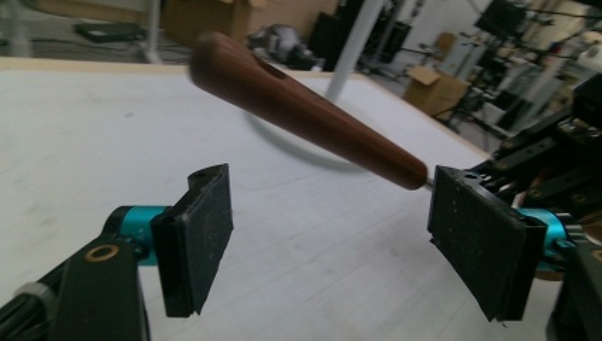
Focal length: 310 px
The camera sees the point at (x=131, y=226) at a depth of 0.07 meters.
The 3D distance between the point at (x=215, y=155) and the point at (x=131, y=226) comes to 0.23 meters.
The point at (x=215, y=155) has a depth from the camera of 0.30 meters.
